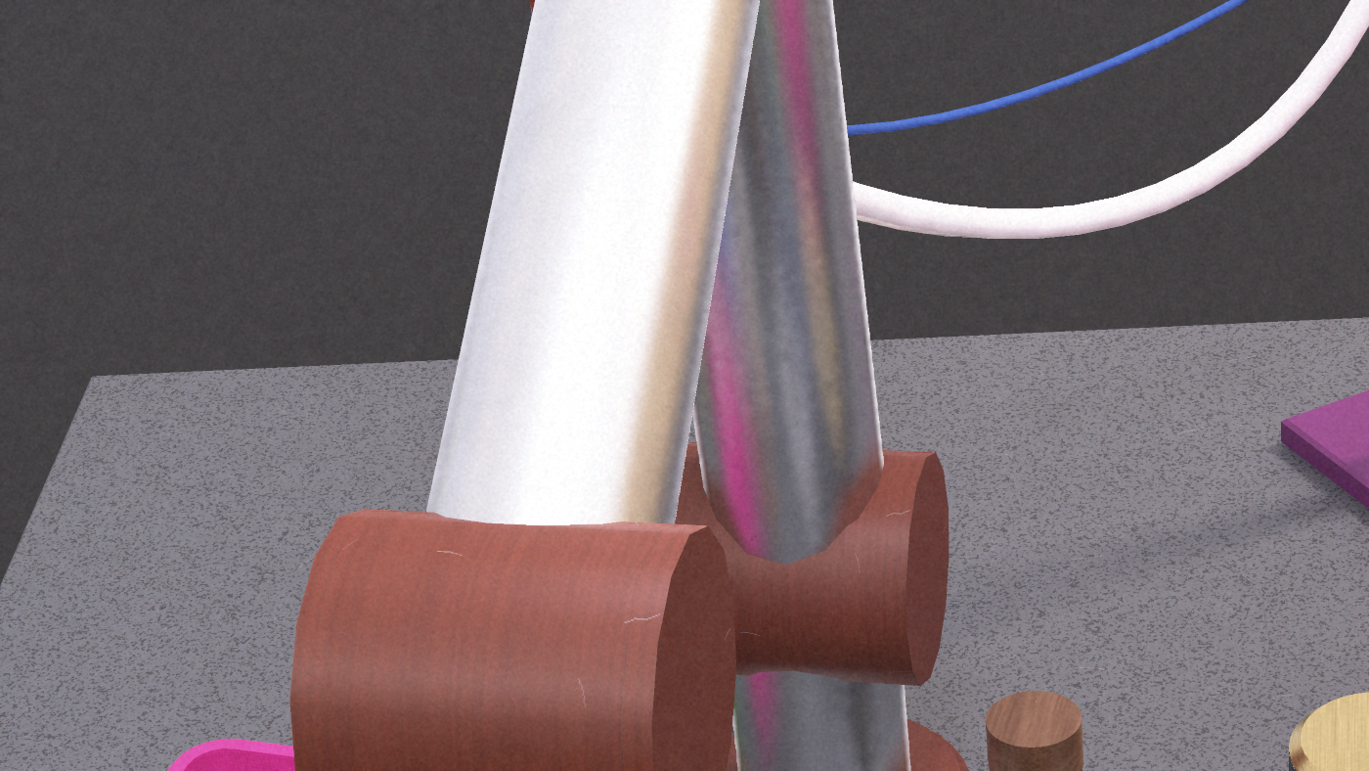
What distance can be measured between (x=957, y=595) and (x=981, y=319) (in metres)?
1.471

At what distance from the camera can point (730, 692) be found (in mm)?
948

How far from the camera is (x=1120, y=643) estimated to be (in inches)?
59.69

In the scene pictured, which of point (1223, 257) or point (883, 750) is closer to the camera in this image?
point (883, 750)

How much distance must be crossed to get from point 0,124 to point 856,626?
242.2 cm

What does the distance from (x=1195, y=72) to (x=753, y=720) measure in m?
2.151

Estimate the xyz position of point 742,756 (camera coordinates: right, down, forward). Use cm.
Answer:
(2.3, 14.6, 136.5)

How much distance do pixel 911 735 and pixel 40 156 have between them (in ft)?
7.325

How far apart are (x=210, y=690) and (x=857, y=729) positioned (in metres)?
0.351

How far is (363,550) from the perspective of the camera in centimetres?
90.6

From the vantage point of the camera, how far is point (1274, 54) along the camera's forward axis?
3417 mm

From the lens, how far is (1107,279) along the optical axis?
10.031ft

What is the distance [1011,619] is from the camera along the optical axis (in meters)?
1.540

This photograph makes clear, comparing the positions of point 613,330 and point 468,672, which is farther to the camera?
point 613,330

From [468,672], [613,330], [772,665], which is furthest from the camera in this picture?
[772,665]

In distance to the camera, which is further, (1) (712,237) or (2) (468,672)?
(1) (712,237)

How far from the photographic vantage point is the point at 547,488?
3.012ft

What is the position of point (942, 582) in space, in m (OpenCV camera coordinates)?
(0.100, 0.077, 1.354)

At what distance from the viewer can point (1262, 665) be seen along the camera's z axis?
4.893 ft

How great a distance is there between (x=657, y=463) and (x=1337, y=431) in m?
0.748

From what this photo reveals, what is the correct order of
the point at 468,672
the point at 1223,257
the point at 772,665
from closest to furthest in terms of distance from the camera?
the point at 468,672, the point at 772,665, the point at 1223,257

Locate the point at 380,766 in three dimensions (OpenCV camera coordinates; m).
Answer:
(-0.078, 0.098, 0.890)

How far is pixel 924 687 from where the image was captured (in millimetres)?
1502
